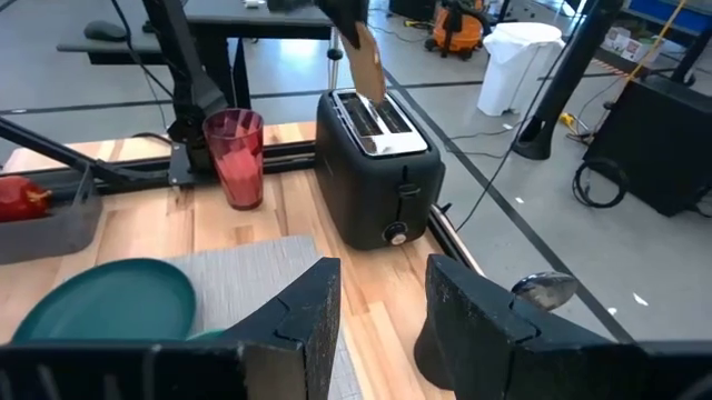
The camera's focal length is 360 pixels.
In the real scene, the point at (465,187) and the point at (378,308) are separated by 1.75 m, point to point.
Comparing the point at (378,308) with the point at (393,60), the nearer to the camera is the point at (378,308).
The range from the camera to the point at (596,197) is 2.10 m.
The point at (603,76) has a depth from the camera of 3.62 m.
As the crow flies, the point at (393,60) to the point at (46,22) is 3.44 m.
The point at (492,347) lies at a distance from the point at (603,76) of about 4.55 m.
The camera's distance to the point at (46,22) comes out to 3.53 m.
